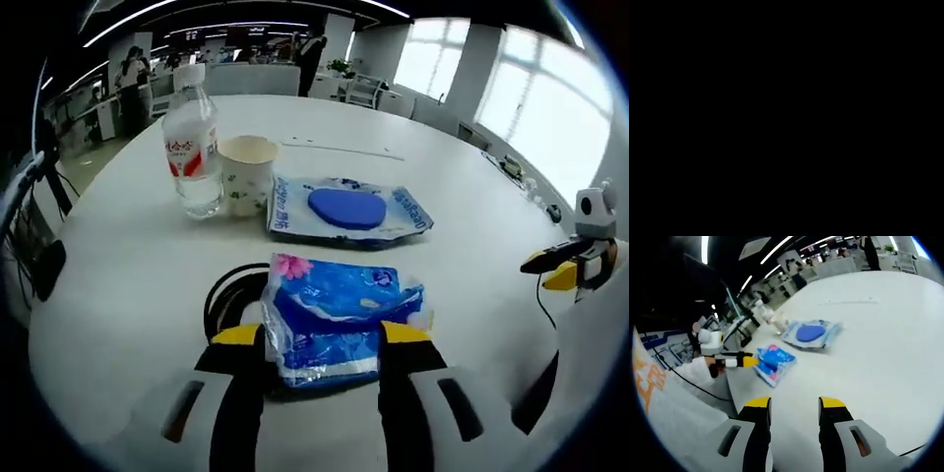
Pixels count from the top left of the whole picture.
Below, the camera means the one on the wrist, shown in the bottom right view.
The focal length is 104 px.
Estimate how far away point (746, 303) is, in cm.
414.3
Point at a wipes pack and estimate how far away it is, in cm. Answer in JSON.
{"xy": [810, 333], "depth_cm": 31.6}
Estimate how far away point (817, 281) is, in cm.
83.6
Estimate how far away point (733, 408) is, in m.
0.324
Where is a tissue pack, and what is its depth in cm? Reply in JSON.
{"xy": [774, 361], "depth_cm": 29.0}
